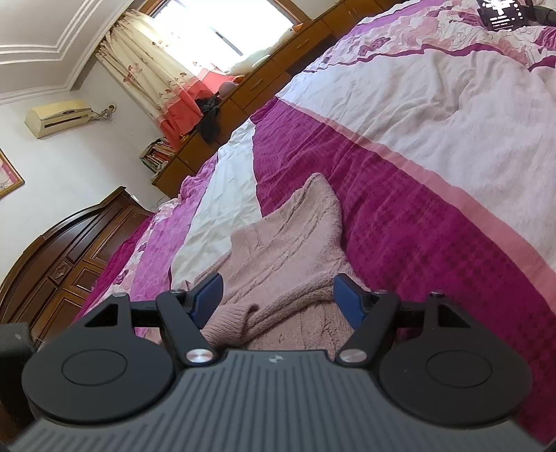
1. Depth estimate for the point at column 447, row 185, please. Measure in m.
0.143 meters
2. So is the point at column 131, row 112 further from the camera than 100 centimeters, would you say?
yes
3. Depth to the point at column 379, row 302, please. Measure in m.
0.084 meters
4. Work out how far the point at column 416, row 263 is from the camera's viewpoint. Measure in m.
0.130 meters
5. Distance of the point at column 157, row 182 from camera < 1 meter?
no
